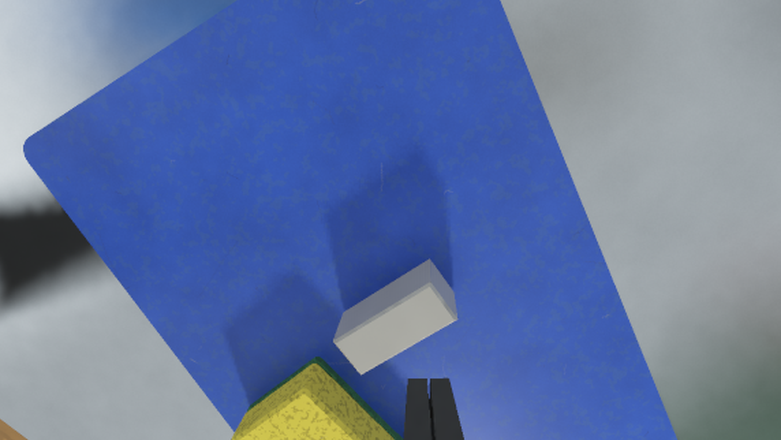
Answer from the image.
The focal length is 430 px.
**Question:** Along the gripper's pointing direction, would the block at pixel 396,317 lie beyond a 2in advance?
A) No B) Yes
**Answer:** B

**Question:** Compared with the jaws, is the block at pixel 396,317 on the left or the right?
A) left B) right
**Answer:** A

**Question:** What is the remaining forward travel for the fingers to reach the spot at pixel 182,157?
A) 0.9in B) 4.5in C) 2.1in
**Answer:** B

